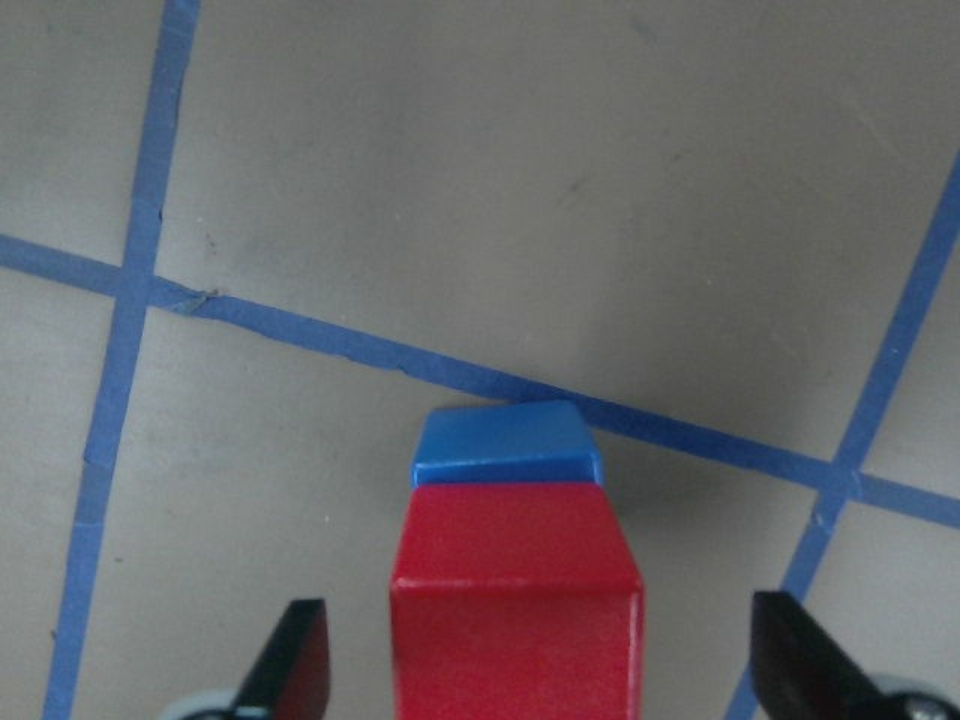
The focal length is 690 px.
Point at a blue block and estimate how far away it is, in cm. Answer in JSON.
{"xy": [506, 447], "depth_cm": 18.7}
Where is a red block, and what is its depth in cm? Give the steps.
Position in the image: (518, 599)
Endpoints: (390, 600), (642, 600)
Size in the image = 642 − 390 = 252 px
True size ≈ 4.9 cm
Depth = focal length × true size ÷ size in the image = 690 × 4.9 ÷ 252 = 13.4 cm
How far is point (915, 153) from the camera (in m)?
0.210
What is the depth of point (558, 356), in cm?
22.3
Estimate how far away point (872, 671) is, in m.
0.248
